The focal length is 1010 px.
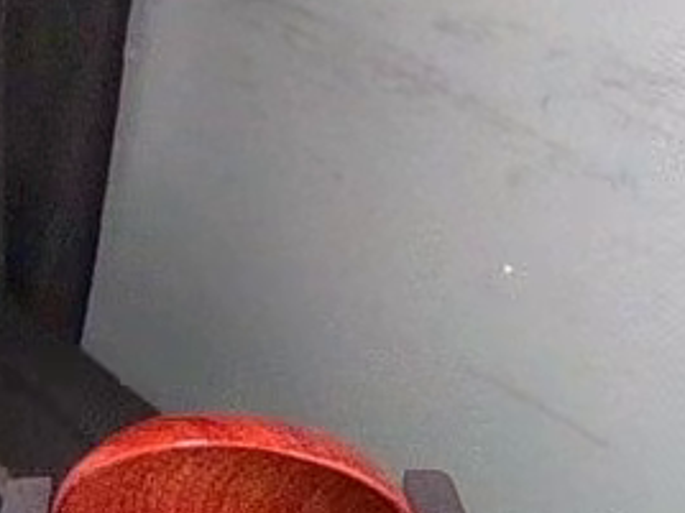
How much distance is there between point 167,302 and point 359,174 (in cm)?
27.7

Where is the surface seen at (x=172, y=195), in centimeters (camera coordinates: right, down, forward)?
(-16.3, -5.9, 95.5)

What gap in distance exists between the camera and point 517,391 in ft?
2.659

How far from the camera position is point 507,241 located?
77.7 centimetres

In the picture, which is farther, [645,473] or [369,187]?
[369,187]

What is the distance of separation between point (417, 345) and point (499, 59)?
0.805 feet

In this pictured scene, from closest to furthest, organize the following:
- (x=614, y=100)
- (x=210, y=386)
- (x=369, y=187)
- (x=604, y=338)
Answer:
1. (x=614, y=100)
2. (x=604, y=338)
3. (x=369, y=187)
4. (x=210, y=386)

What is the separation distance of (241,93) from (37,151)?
0.716 feet

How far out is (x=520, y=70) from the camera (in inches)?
28.76

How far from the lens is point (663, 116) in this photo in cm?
68.8

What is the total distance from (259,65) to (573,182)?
280 mm

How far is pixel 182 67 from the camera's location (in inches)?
35.57

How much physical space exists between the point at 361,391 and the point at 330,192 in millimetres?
176

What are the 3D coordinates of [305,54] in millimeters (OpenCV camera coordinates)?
(-31, -166, 825)

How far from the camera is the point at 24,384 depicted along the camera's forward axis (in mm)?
593

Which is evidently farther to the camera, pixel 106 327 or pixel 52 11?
pixel 106 327

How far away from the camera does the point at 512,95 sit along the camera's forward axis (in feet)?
2.424

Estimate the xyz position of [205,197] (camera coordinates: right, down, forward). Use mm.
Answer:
(-127, -55, 932)

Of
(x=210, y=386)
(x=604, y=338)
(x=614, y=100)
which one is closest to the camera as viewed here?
(x=614, y=100)

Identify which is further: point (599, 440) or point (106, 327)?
point (106, 327)

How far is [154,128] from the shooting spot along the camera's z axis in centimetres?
94.3

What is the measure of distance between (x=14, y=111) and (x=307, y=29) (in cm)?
30.5

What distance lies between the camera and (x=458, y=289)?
2.662ft
